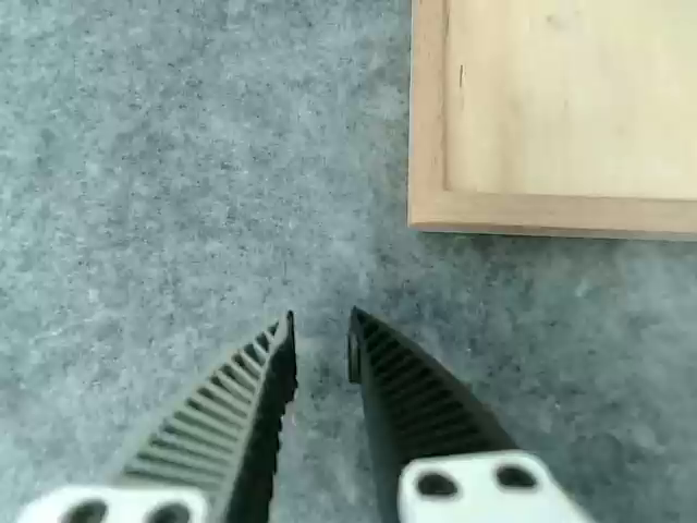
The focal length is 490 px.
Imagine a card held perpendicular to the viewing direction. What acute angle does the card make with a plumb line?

Approx. 77°.

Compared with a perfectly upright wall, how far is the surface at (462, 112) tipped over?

Approx. 78°.

